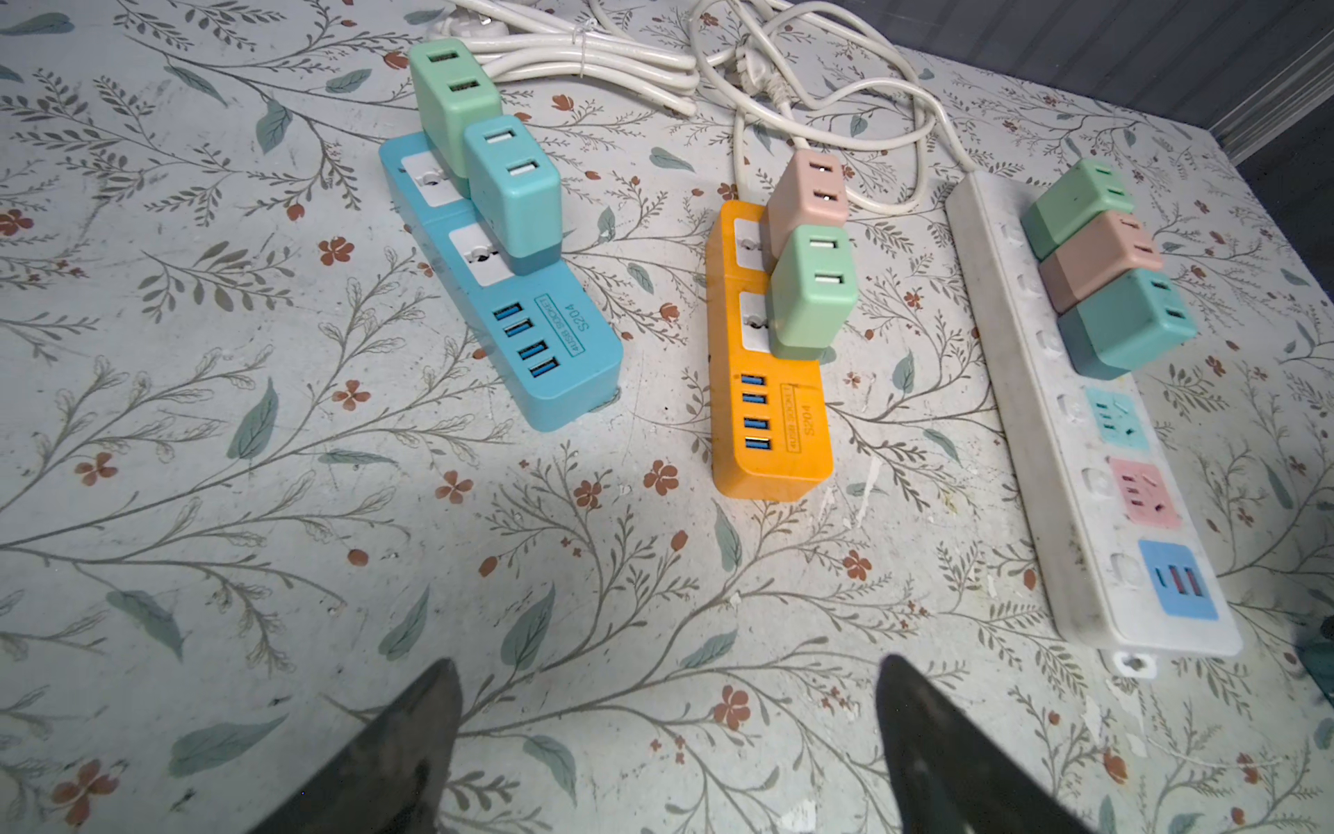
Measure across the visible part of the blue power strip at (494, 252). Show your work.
Physical span ≈ 16.0 cm
Edge pixels: (420, 133), (591, 409)
Span in pixels = √((591 - 420)² + (409 - 133)²) = 325 px
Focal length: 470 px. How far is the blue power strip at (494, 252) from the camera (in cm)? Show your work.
Distance from the camera = focal length × physical span / span in pixels = 470 × 16.0 / 325 = 23.1 cm
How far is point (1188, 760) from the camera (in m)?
0.228
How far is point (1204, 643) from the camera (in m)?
0.221
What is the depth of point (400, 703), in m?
0.079
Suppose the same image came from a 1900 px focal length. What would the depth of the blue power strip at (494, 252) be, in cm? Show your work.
Distance from the camera = focal length × physical span / span in pixels = 1900 × 16.0 / 325 = 93.5 cm
